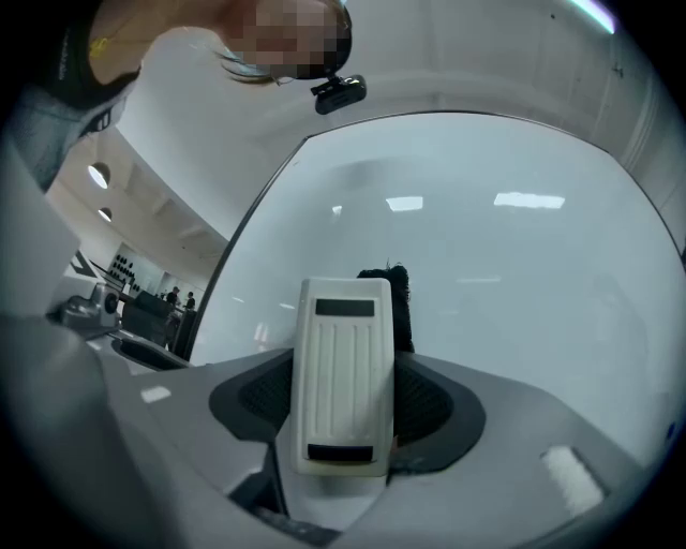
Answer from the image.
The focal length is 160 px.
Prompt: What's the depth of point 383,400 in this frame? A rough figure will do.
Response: I'd estimate 7 centimetres.

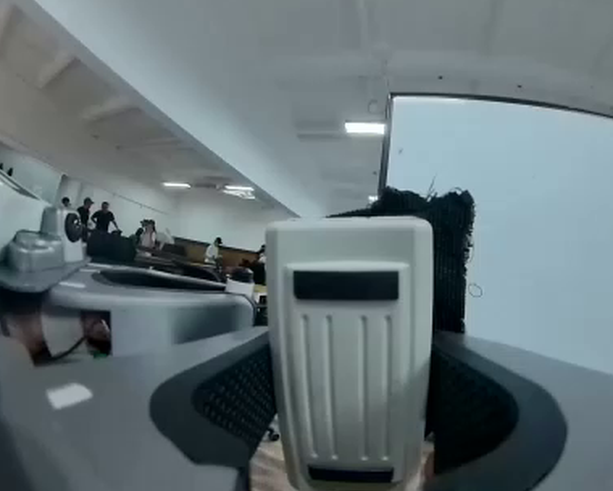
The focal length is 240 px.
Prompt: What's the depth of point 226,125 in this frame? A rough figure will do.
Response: I'd estimate 295 centimetres.

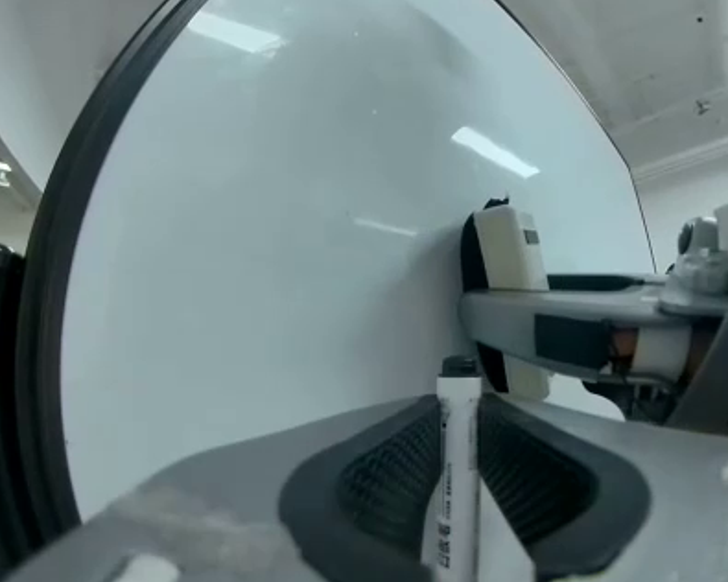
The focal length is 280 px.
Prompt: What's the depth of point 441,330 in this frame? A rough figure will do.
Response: I'd estimate 16 centimetres.

